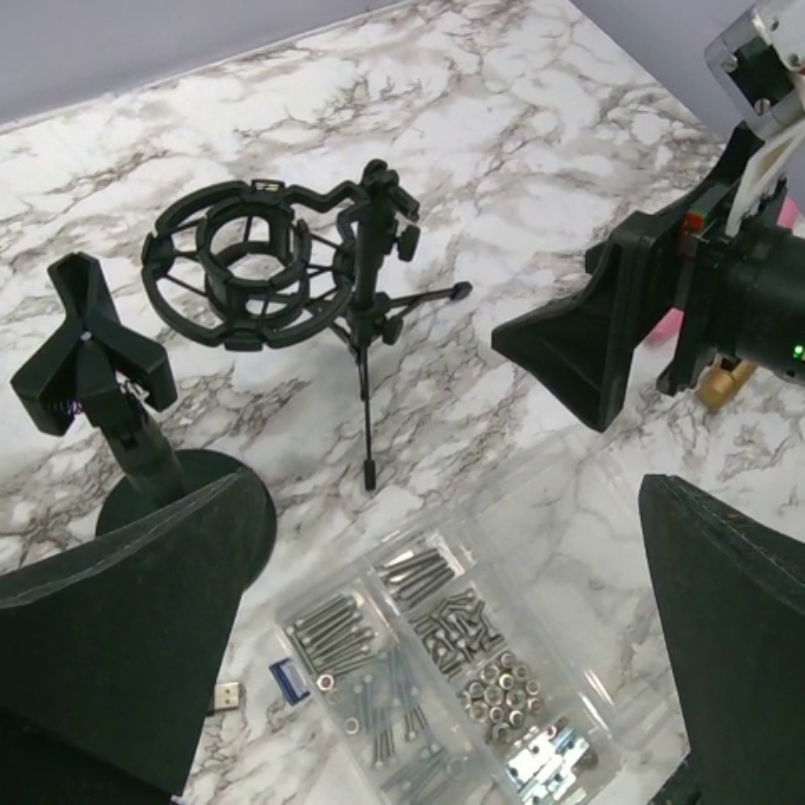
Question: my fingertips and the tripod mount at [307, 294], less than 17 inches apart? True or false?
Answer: true

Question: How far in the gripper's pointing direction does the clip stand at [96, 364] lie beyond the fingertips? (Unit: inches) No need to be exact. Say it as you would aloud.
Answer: three inches

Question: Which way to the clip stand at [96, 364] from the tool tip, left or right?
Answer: left

